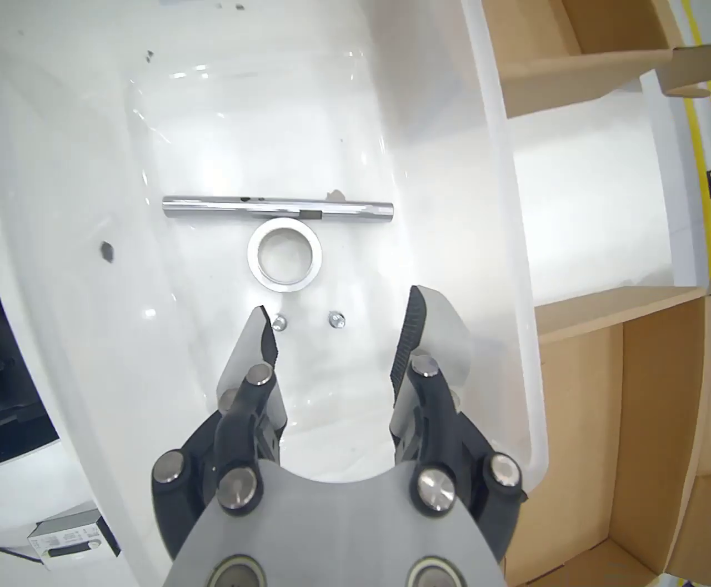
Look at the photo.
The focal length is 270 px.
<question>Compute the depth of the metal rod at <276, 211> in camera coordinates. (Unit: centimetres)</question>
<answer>18.8</answer>
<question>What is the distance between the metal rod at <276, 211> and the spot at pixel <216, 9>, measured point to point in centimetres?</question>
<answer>15.9</answer>
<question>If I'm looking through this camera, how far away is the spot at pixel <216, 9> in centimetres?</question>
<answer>17.8</answer>
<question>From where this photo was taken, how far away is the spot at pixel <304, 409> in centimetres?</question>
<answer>21.0</answer>
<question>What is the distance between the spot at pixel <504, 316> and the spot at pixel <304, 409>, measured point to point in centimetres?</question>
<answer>15.7</answer>
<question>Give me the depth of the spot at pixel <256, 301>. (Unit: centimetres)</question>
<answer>19.6</answer>
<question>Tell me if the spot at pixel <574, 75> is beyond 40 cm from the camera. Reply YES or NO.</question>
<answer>NO</answer>
